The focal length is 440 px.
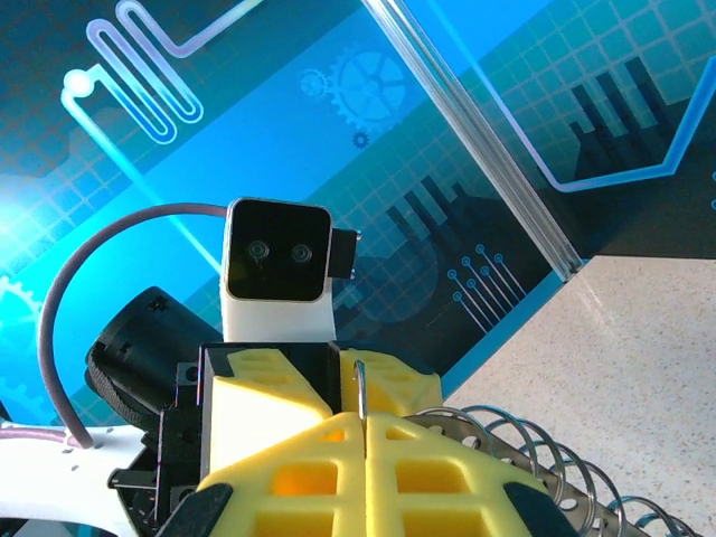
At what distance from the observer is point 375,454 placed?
0.07 m

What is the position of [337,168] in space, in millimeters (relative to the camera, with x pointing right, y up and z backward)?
(-39, 181, -758)

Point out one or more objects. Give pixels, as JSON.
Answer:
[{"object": "thin wire ring", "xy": [360, 378]}]

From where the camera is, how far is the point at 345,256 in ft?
0.64

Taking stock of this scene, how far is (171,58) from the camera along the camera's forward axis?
0.68 metres

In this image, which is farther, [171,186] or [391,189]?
[391,189]

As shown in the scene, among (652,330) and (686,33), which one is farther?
(652,330)

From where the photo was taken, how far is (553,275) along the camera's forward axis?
861 mm

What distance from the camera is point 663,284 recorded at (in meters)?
0.61

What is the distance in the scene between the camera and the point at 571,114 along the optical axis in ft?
2.02

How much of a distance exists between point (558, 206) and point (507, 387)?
345 millimetres

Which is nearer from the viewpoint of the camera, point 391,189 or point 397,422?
point 397,422

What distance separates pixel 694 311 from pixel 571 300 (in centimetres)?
20.2

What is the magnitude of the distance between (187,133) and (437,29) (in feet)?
1.45

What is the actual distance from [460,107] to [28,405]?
0.86 m

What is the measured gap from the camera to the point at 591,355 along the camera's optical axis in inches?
23.41

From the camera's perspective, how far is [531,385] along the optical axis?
0.62m

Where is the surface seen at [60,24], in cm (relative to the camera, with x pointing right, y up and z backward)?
(-44.2, 36.9, -64.2)
